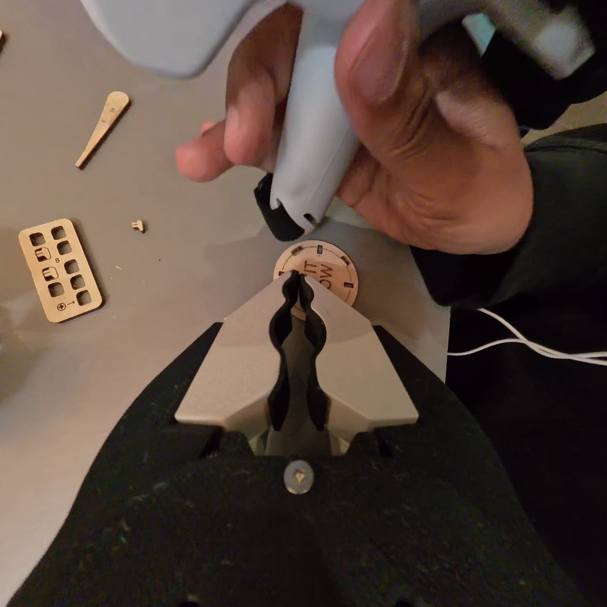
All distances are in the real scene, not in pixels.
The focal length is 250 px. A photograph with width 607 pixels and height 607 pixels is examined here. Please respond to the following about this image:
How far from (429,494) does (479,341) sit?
150 mm

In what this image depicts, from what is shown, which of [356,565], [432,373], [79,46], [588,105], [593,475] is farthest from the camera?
[588,105]

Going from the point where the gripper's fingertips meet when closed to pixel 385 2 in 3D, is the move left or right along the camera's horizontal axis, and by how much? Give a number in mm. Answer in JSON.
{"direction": "right", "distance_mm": 16}

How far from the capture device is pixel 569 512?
0.383 ft

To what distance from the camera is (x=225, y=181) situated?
6.46 inches

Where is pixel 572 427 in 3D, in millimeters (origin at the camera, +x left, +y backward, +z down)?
(-136, -129, 63)

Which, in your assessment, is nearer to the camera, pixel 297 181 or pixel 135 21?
pixel 135 21

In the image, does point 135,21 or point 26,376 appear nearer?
point 135,21

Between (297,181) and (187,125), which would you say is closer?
(297,181)

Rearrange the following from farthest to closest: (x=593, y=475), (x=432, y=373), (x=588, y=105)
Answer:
(x=588, y=105) > (x=593, y=475) > (x=432, y=373)

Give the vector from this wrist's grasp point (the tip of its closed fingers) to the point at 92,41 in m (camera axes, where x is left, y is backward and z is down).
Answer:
(0.141, -0.017, -0.160)

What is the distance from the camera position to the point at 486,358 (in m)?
0.161

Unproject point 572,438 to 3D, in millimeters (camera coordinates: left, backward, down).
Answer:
(-134, -127, 67)

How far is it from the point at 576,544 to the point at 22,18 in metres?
0.421

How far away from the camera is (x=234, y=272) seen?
0.151 metres

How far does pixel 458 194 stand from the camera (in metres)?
0.090

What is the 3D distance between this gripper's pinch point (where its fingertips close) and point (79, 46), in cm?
21.4

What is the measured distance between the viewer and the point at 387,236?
18.0 cm

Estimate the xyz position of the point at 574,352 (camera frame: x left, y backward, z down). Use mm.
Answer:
(-154, -145, 28)

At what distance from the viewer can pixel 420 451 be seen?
0.058m

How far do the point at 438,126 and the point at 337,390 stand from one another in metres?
0.079

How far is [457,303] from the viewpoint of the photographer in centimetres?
16.6

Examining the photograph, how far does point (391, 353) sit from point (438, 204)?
57mm

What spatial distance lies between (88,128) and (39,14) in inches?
3.70

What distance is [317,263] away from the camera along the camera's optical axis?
161 mm

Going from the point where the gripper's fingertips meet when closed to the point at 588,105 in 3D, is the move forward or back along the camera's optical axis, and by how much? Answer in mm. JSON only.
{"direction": "forward", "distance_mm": 1101}

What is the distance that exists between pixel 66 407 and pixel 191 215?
0.384ft
